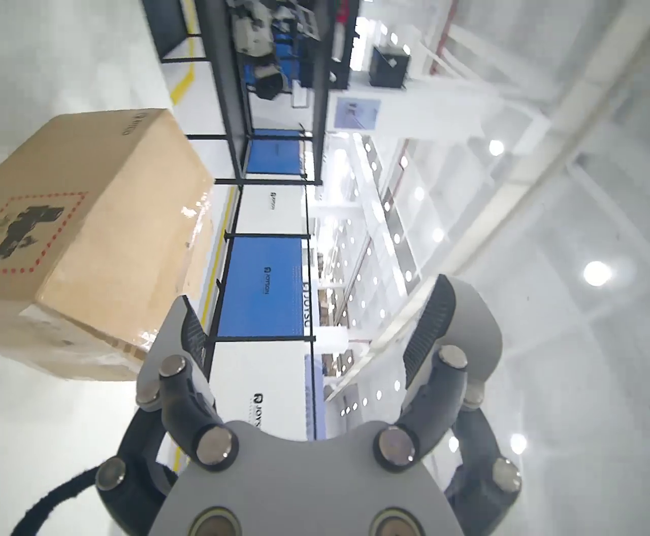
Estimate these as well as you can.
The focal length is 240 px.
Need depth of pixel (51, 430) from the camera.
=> 32.0 cm
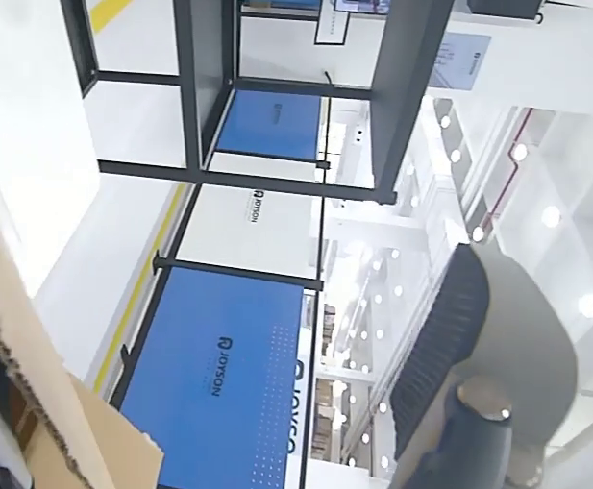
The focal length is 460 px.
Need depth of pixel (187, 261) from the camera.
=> 302.2 cm
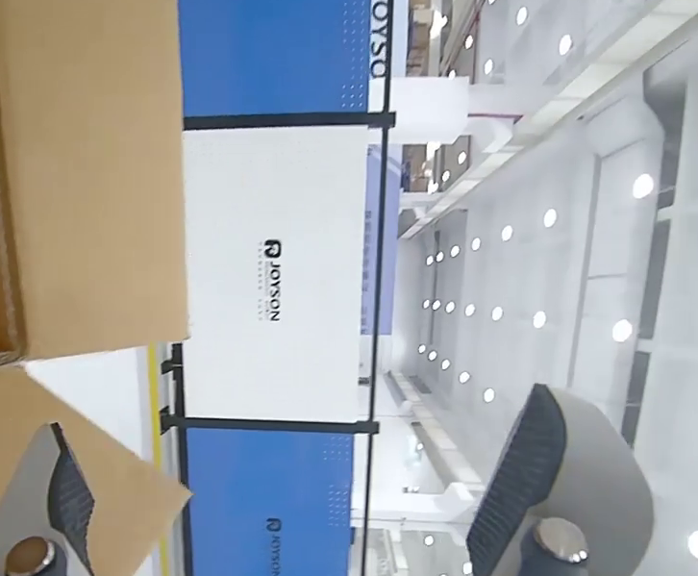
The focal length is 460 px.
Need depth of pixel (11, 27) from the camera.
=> 24.0 cm
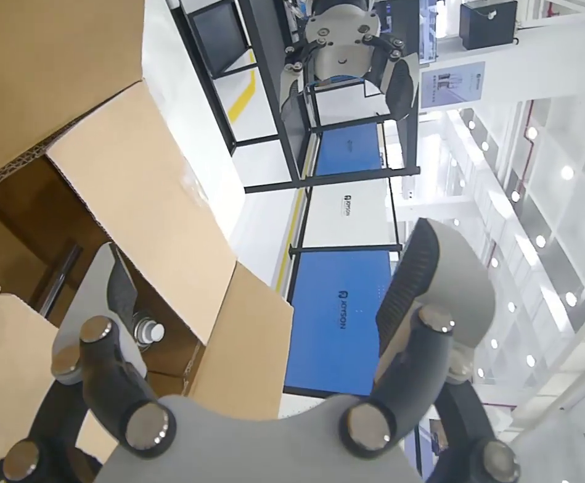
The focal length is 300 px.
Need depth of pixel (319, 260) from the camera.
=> 310.5 cm
